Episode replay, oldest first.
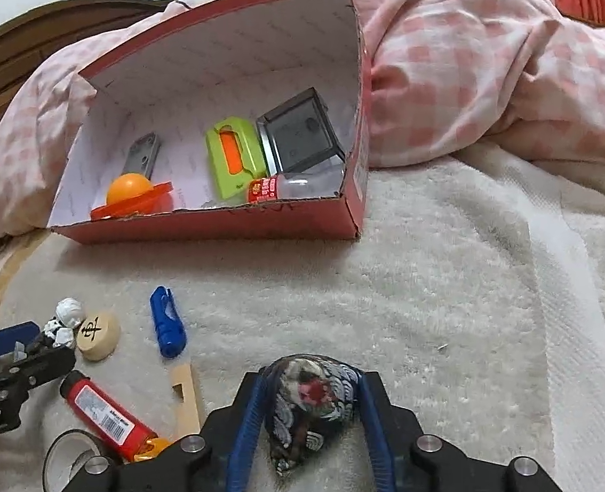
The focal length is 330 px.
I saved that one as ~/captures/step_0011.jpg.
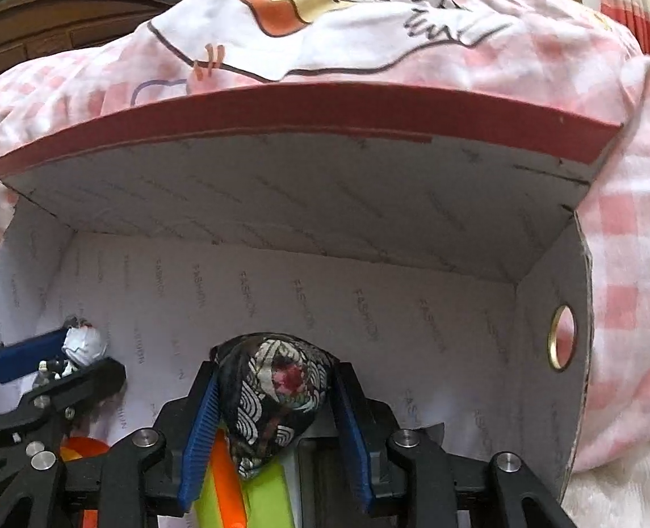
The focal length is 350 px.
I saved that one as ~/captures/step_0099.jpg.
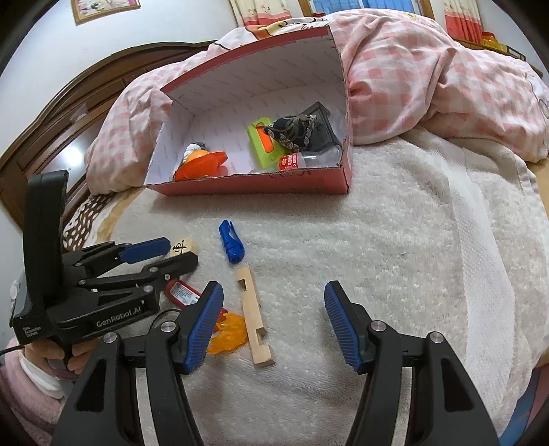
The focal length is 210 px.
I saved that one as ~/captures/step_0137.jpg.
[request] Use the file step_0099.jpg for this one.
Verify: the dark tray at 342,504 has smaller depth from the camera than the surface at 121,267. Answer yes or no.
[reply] Yes
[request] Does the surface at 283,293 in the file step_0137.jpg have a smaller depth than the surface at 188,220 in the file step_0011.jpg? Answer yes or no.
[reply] Yes
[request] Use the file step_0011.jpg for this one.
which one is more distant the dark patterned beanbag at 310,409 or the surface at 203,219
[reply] The surface at 203,219
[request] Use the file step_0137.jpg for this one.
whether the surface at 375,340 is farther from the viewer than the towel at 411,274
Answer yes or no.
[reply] No
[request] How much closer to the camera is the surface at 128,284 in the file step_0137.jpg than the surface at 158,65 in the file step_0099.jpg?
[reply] 0.052 meters
